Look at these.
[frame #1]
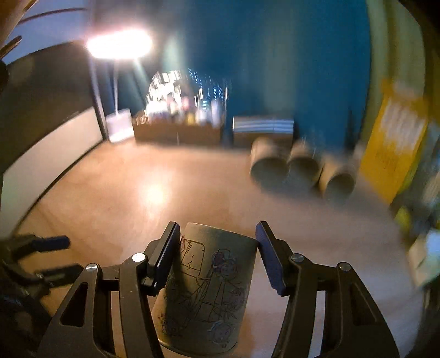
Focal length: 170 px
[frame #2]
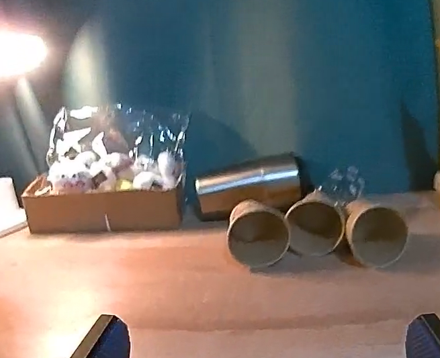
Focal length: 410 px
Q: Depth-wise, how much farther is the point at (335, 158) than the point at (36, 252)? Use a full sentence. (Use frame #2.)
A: The distance from the camera to the point at (335, 158) exceeds that to the point at (36, 252) by 10.0 cm.
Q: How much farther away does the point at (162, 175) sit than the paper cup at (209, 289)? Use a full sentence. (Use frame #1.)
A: The range offset of the point at (162, 175) beyond the paper cup at (209, 289) is 27.3 cm.
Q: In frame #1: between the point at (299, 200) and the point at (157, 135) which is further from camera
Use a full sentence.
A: Between the point at (299, 200) and the point at (157, 135), the one lying at greater depth is the point at (157, 135).
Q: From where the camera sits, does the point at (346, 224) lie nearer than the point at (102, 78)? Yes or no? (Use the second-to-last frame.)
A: yes
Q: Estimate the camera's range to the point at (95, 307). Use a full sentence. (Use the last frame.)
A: The camera is separated from the point at (95, 307) by 42.6 cm.
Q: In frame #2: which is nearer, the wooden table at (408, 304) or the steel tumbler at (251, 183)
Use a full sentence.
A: Between the steel tumbler at (251, 183) and the wooden table at (408, 304), the nearer to the camera turns out to be the wooden table.
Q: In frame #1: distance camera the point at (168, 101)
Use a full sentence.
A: Seen from the camera, the point at (168, 101) lies at a depth of 41.7 cm.
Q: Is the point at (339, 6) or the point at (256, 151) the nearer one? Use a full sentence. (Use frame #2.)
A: When the point at (339, 6) and the point at (256, 151) are compared by distance to the camera, the closer is the point at (339, 6).
